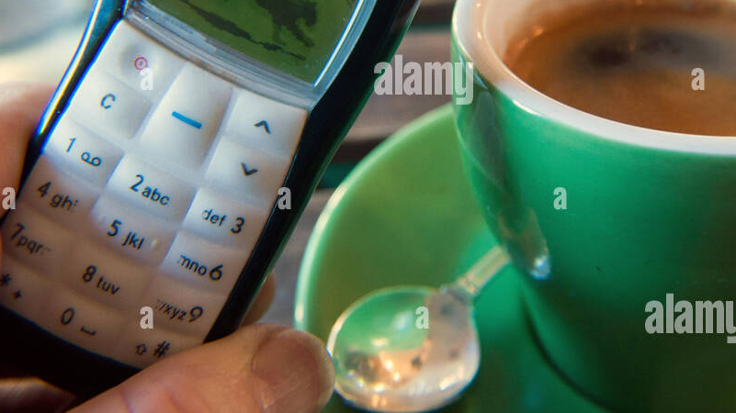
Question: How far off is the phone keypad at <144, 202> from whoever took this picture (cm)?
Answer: Around 16.0 centimeters

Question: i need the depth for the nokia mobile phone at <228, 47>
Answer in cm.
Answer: Around 16.6 centimeters

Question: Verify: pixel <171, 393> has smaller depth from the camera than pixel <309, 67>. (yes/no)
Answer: Yes

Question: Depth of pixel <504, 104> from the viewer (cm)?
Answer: Around 15.5 centimeters

